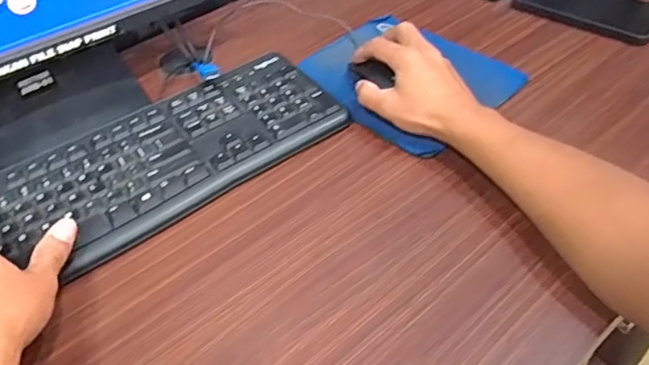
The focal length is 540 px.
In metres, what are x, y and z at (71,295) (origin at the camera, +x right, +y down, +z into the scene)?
(-0.198, 0.088, 0.426)

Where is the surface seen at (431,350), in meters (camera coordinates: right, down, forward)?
(0.073, 0.115, 0.381)

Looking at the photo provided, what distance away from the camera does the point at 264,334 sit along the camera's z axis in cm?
39.3

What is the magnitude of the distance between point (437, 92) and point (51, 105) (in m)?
0.42

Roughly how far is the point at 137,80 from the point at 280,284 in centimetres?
33.5

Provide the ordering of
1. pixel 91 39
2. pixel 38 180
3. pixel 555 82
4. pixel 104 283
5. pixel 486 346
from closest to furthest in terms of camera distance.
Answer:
pixel 486 346 → pixel 104 283 → pixel 38 180 → pixel 91 39 → pixel 555 82

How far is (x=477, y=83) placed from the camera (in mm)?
573

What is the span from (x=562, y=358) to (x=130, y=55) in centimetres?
56.5

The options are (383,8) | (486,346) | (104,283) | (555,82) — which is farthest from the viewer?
(383,8)

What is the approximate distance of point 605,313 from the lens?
38.7cm

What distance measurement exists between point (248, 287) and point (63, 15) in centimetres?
33.2

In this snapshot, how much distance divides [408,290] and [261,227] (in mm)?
132

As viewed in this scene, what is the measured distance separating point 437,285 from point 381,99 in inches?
7.16

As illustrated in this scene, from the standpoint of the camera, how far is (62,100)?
23.48 inches

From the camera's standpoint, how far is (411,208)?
464 mm

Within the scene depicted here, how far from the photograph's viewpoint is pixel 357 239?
0.45 metres

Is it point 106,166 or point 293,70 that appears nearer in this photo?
point 106,166

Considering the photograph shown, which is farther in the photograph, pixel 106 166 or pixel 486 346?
pixel 106 166

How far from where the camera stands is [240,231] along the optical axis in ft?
1.50

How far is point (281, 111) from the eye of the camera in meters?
0.53

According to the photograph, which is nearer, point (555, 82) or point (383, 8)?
point (555, 82)

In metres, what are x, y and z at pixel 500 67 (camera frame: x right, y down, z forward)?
(0.187, -0.122, 0.571)

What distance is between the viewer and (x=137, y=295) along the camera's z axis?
42.6 centimetres
